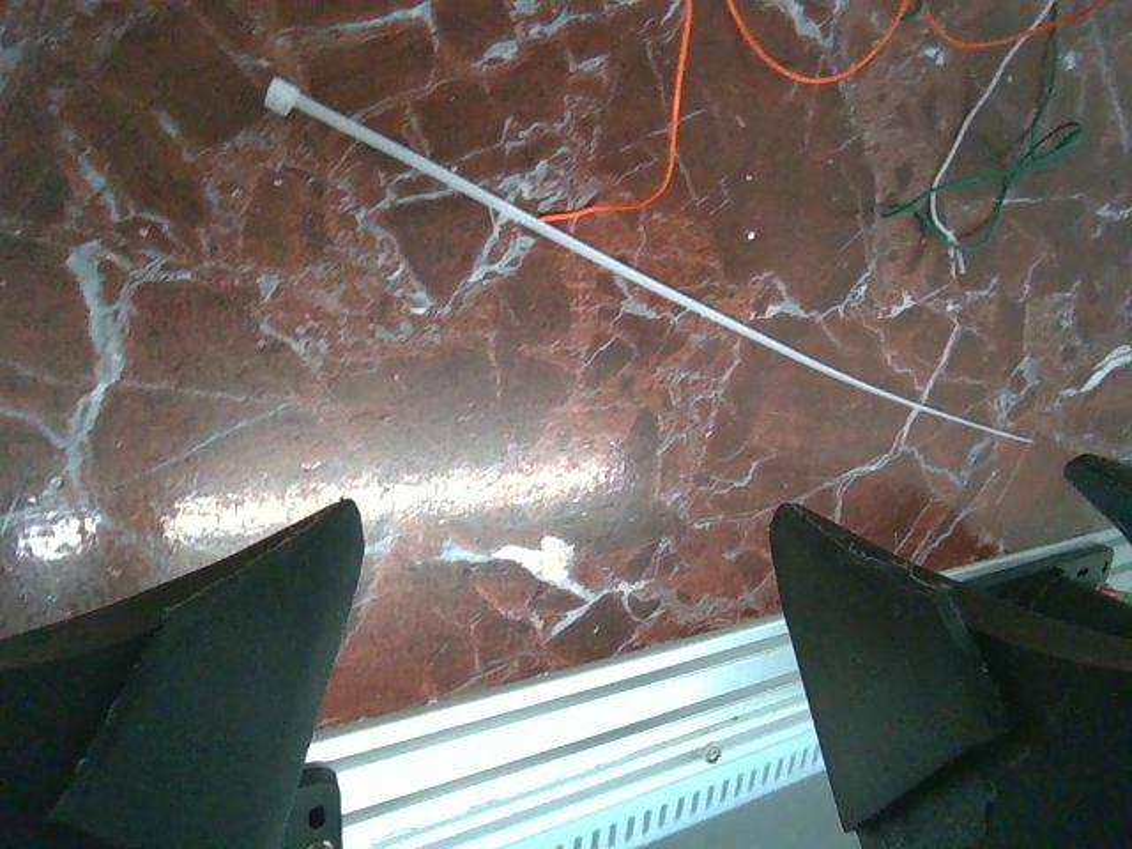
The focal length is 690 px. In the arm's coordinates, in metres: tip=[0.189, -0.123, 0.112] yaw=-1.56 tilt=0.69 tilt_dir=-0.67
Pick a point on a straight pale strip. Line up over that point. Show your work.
Straight pale strip: at (285, 98)
Going straight down, the gripper lands at: (395, 372)
Error right in the image ~ -0.025 m
Error up in the image ~ 0.090 m
Image right, in the arm's axes = (cos(yaw), sin(yaw)) = (cos(-1.56), sin(-1.56)) = (0.011, -1.000)
Image up, in the arm's axes = (-sin(yaw), cos(yaw)) = (1.000, 0.011)
Move = error right * image right + error up * image up = -0.025 * (0.011, -1.000) + 0.090 * (1.000, 0.011) = (0.090, 0.026) m
Target = tip + move = (0.189, -0.123) + (0.090, 0.026) = (0.279, -0.097) m
Length of the move = sqrt(0.090**2 + 0.026**2) = 0.094 m
Lined up to begin with (within 0.02 m)? 0.094 >= 0.02, so no
